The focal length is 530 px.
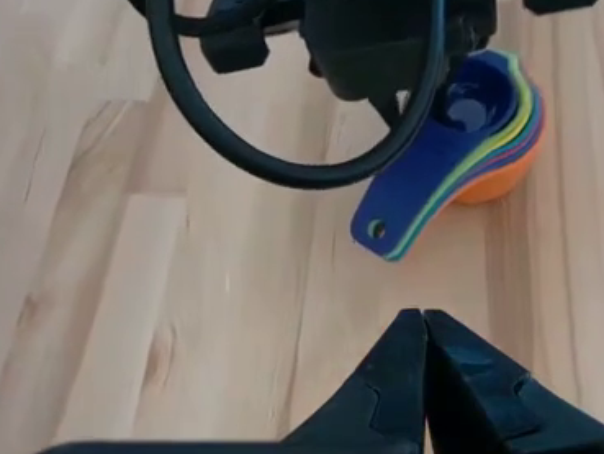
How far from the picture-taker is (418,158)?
28.1cm

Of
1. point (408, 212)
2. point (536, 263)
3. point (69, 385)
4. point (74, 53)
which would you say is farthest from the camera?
point (74, 53)

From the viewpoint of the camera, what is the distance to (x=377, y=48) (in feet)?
0.61

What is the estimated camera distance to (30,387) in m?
0.34

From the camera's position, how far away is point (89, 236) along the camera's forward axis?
1.255ft

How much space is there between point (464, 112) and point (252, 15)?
125mm

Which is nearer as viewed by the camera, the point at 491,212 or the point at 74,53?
the point at 491,212

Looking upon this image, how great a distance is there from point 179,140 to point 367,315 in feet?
0.62

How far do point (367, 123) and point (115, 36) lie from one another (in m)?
0.23

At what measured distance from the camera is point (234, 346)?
0.33 m

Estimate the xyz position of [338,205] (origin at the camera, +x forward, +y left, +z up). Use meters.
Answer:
(0.357, -0.025, 0.014)

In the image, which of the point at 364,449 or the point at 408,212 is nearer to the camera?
the point at 364,449

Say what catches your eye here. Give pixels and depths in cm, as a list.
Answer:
- cups (488, 123): 28.7 cm

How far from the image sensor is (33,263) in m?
0.38

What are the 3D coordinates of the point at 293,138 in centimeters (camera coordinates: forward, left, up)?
(38.6, 0.4, 6.3)

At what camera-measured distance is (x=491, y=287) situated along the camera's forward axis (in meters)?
0.32

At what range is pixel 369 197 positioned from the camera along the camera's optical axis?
282mm

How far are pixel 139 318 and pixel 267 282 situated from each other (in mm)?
83
